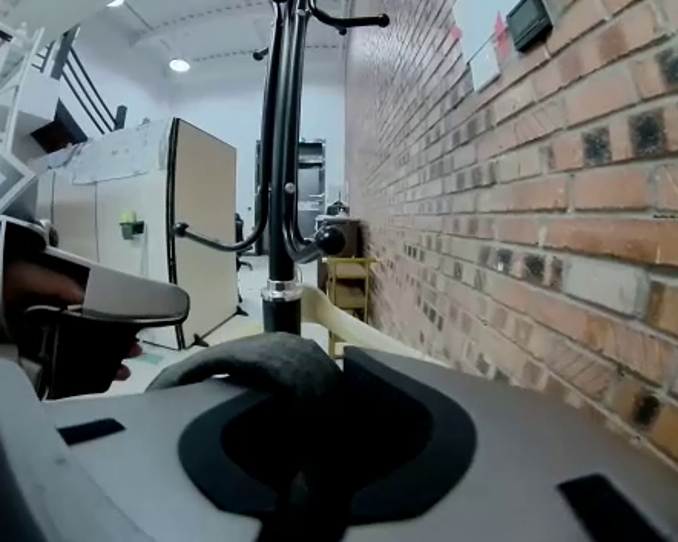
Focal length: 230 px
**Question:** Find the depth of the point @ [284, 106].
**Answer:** Approx. 21.9 cm.

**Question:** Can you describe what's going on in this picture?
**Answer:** A black stand with ball-tipped hooks rises in the middle of an indoor room, seen from just behind a grey and black device. A brick wall runs along the right, and pale partition panels stand on the left. Part of a hand shows at the left edge, and some furniture is visible in the background.

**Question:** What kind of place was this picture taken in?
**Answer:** It looks like an indoor workspace or office with white walls, a high ceiling and a brick wall along one side.

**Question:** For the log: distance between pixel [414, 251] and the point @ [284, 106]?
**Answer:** Approx. 75.3 cm.

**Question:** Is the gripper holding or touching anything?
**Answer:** A dark grey, curved object sits right at the gripper, but it isn't clear whether it is being held or is part of the device.

